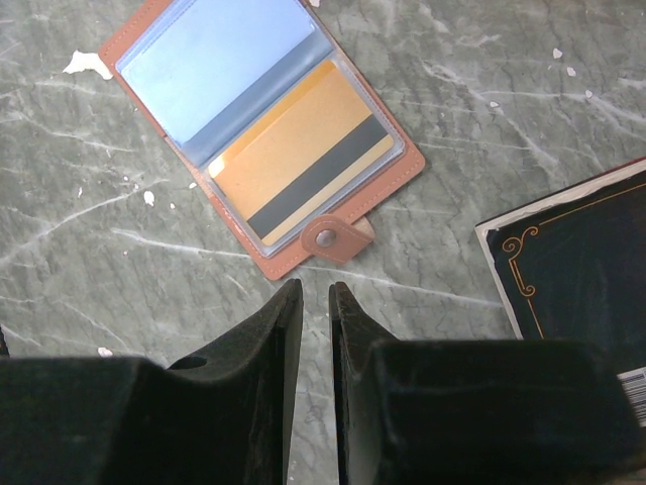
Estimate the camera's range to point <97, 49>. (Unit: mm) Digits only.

225

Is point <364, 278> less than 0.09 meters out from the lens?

No.

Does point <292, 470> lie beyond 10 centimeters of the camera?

Yes.

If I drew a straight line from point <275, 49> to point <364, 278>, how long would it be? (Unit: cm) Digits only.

13

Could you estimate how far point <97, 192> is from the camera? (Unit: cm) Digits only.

24

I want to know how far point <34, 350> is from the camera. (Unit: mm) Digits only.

261

